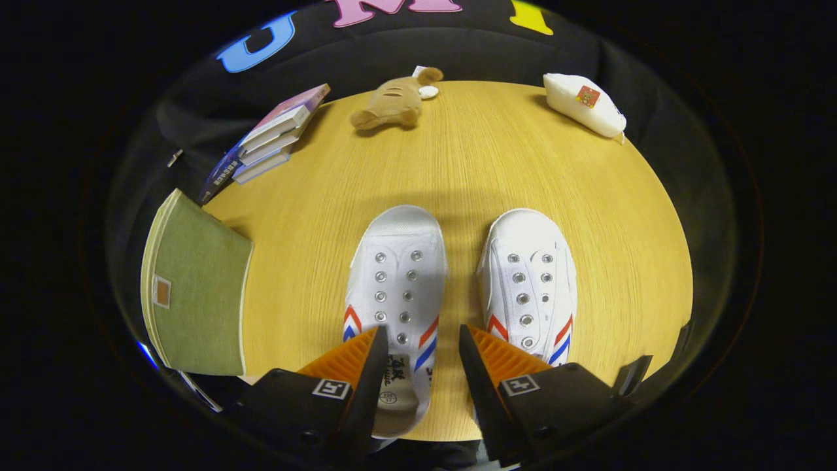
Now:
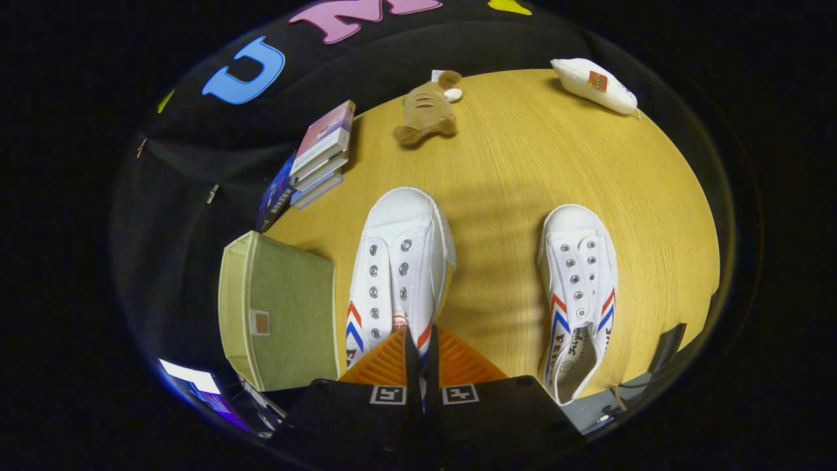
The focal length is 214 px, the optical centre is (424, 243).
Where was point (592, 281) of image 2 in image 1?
[546, 304]
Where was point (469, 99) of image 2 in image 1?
[442, 99]
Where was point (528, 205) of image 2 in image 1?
[474, 206]
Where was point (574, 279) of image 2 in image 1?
[522, 298]
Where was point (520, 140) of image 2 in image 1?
[483, 142]
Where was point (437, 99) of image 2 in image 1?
[408, 91]
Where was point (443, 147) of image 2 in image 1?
[397, 138]
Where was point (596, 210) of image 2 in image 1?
[557, 223]
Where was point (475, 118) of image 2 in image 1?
[441, 116]
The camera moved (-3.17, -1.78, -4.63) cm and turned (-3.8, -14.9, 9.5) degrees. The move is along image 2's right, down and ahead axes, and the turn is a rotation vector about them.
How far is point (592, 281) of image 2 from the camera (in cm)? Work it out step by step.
Match in image 1: (546, 304)
Lens distortion: too large to triangulate
Depth by eye ≈ 15.5 cm
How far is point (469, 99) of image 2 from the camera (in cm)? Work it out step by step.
Match in image 1: (442, 99)
Lens distortion: too large to triangulate
Depth by eye ≈ 37.5 cm
